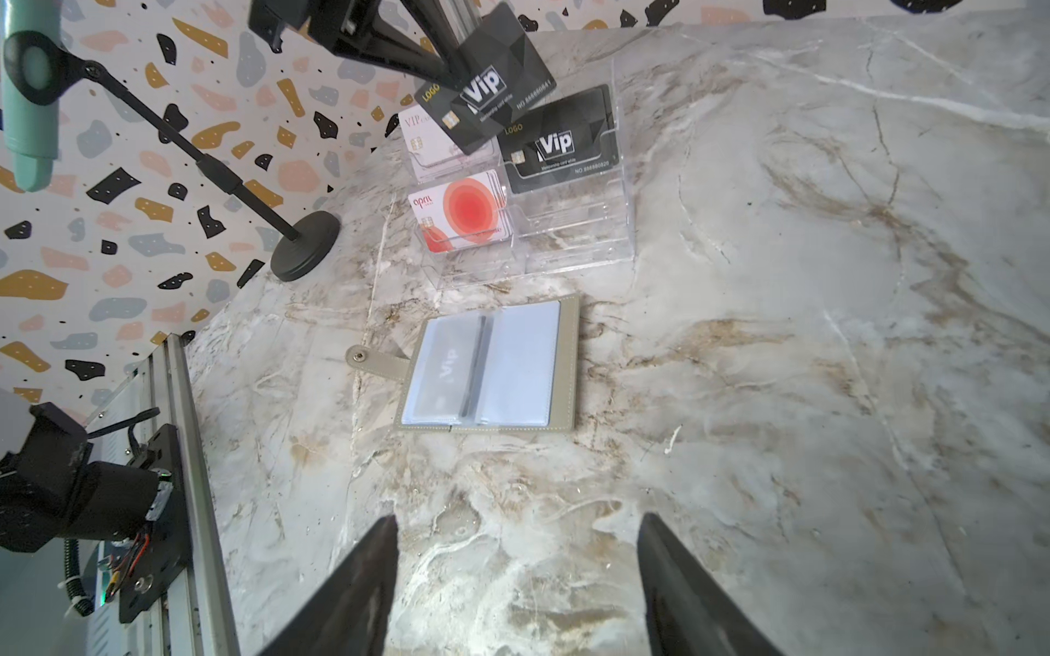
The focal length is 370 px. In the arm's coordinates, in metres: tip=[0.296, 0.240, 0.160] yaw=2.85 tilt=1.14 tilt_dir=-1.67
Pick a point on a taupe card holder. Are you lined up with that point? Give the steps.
Taupe card holder: at (569, 363)
Going straight down, the gripper lands at: (618, 579)
Gap right in the image ≈ -0.014 m
Gap up in the image ≈ 0.121 m
Image right, in the arm's axes = (cos(yaw), sin(yaw)) = (cos(2.85), sin(2.85)) = (-0.958, 0.287)
Image up, in the arm's axes = (-sin(yaw), cos(yaw)) = (-0.287, -0.958)
Move = gap right × image right + gap up × image up = -0.014 × (-0.958, 0.287) + 0.121 × (-0.287, -0.958) = (-0.021, -0.120) m
New position = tip + move = (0.296, 0.240) + (-0.021, -0.120) = (0.275, 0.120) m
Distance to move = √((-0.021)² + (-0.120)²) = 0.122 m
Lined up (within 0.02 m)? 0.122 ≥ 0.02, so no
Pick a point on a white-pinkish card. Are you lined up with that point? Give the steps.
White-pinkish card: at (423, 142)
Going straight down, the gripper lands at: (618, 579)
Gap right in the image ≈ -0.115 m
Gap up in the image ≈ 0.315 m
Image right, in the arm's axes = (cos(yaw), sin(yaw)) = (cos(2.85), sin(2.85)) = (-0.958, 0.287)
Image up, in the arm's axes = (-sin(yaw), cos(yaw)) = (-0.287, -0.958)
Move = gap right × image right + gap up × image up = -0.115 × (-0.958, 0.287) + 0.315 × (-0.287, -0.958) = (0.020, -0.335) m
New position = tip + move = (0.296, 0.240) + (0.020, -0.335) = (0.316, -0.095) m
Distance to move = √(0.020² + (-0.335)²) = 0.336 m
Lined up (within 0.02 m)? 0.336 ≥ 0.02, so no
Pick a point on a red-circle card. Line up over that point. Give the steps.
Red-circle card: at (463, 212)
Going straight down, the gripper lands at: (618, 579)
Gap right in the image ≈ -0.090 m
Gap up in the image ≈ 0.261 m
Image right, in the arm's axes = (cos(yaw), sin(yaw)) = (cos(2.85), sin(2.85)) = (-0.958, 0.287)
Image up, in the arm's axes = (-sin(yaw), cos(yaw)) = (-0.287, -0.958)
Move = gap right × image right + gap up × image up = -0.090 × (-0.958, 0.287) + 0.261 × (-0.287, -0.958) = (0.011, -0.276) m
New position = tip + move = (0.296, 0.240) + (0.011, -0.276) = (0.307, -0.036) m
Distance to move = √(0.011² + (-0.276)²) = 0.276 m
Lined up already (within 0.02 m)? 0.276 ≥ 0.02, so no
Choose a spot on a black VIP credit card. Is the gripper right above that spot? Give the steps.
Black VIP credit card: at (494, 86)
Going straight down, the gripper lands at: (618, 579)
Gap right in the image ≈ -0.016 m
Gap up in the image ≈ 0.237 m
Image right, in the arm's axes = (cos(yaw), sin(yaw)) = (cos(2.85), sin(2.85)) = (-0.958, 0.287)
Image up, in the arm's axes = (-sin(yaw), cos(yaw)) = (-0.287, -0.958)
Move = gap right × image right + gap up × image up = -0.016 × (-0.958, 0.287) + 0.237 × (-0.287, -0.958) = (-0.053, -0.232) m
New position = tip + move = (0.296, 0.240) + (-0.053, -0.232) = (0.243, 0.008) m
Distance to move = √((-0.053)² + (-0.232)²) = 0.238 m
Lined up (within 0.02 m)? 0.238 ≥ 0.02, so no
